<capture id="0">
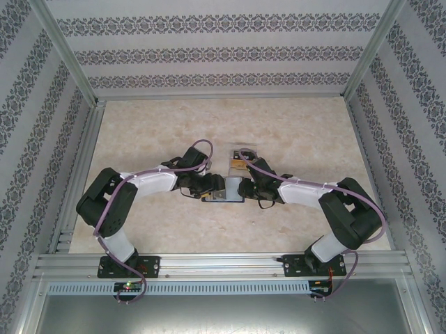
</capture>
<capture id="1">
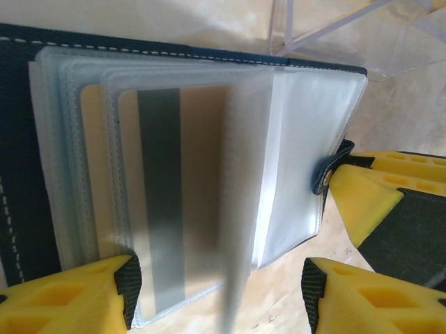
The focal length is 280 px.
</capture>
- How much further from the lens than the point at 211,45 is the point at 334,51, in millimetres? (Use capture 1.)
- ~41 mm
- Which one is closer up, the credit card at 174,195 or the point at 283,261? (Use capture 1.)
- the credit card at 174,195
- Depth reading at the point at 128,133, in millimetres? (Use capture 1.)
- ~77 mm
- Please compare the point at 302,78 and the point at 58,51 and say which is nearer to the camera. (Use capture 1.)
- the point at 58,51
